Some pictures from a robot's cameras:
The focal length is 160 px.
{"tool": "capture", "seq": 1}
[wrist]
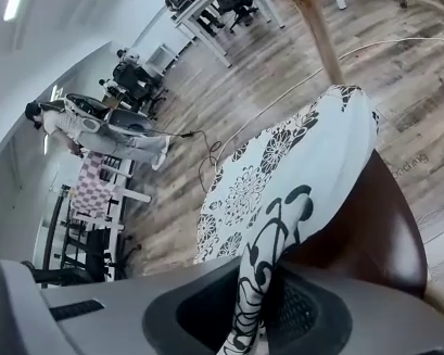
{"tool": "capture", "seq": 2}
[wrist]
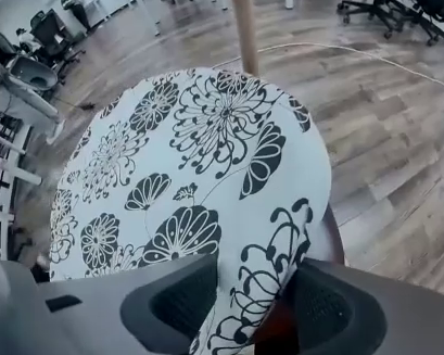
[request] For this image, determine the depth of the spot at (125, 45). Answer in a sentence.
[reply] That's 5 ft.
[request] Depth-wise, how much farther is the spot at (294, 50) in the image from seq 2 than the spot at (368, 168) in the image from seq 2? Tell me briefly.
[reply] Looks like 1 ft.
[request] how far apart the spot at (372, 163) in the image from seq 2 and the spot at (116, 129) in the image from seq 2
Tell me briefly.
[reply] Best guess: 3 ft.
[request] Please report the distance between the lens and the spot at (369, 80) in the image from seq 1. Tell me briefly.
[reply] 2 ft.
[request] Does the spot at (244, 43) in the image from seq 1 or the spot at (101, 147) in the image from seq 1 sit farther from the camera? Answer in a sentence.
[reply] The spot at (244, 43) in the image from seq 1 is the more distant one.
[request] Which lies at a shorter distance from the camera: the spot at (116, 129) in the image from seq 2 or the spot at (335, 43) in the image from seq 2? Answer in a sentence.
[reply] The spot at (116, 129) in the image from seq 2 is closer.
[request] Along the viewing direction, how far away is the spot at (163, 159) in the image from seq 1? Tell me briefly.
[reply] Somewhere near 6 ft.
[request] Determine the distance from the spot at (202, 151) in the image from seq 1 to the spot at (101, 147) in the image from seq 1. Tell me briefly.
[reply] approx 3 ft
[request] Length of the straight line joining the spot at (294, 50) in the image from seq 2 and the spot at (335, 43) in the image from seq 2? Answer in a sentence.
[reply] My estimate is 1 ft.
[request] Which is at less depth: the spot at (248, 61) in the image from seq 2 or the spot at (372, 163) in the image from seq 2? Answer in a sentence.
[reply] The spot at (248, 61) in the image from seq 2 is nearer the lens.
